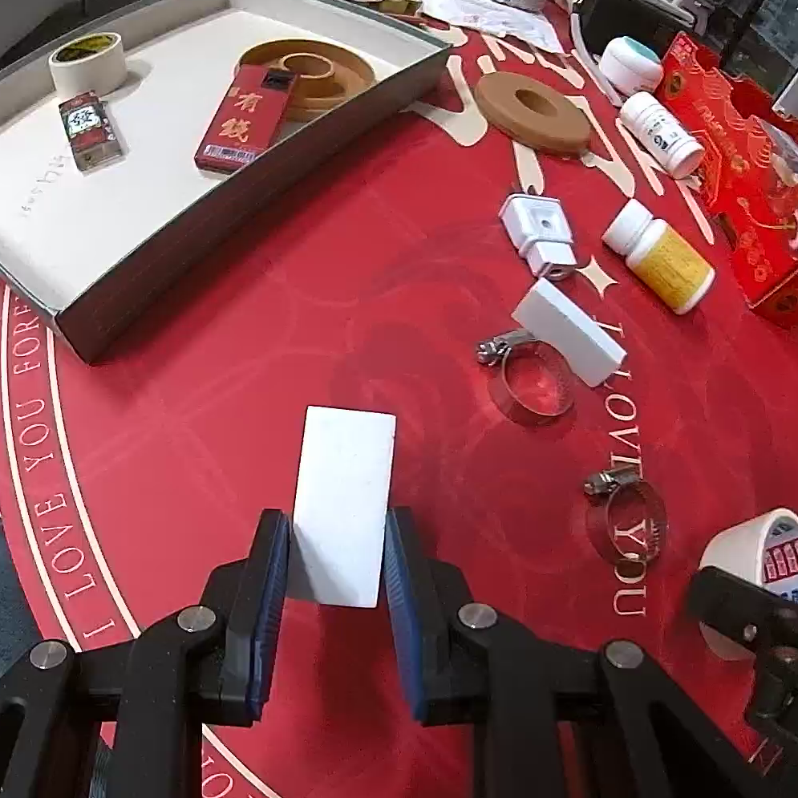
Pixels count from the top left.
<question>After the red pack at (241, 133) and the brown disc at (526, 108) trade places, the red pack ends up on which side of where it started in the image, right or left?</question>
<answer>Right.</answer>
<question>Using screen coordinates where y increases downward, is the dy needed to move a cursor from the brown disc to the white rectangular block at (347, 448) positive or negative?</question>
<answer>Positive.</answer>
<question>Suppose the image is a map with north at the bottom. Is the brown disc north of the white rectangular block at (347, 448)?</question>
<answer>No.</answer>
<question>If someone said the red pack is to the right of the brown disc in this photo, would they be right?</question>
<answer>No.</answer>
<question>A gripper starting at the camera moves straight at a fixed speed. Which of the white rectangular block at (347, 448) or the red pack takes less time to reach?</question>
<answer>The white rectangular block.</answer>
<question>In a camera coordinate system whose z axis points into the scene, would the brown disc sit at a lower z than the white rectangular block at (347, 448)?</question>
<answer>No.</answer>
